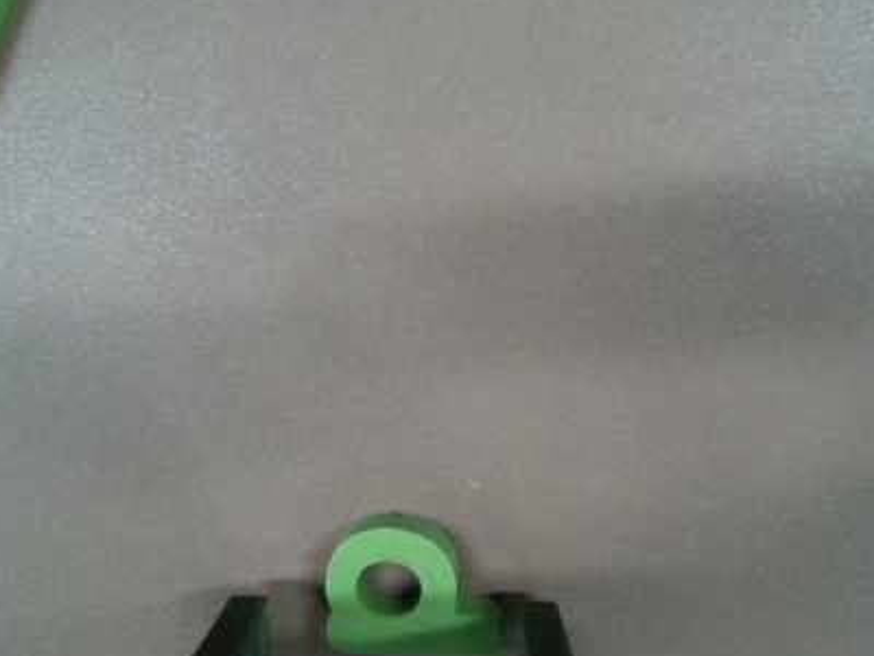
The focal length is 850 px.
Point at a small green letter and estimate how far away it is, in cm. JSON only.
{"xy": [449, 624], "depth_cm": 15.2}
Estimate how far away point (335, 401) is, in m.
0.155
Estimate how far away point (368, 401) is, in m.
0.154
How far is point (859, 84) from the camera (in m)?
0.143
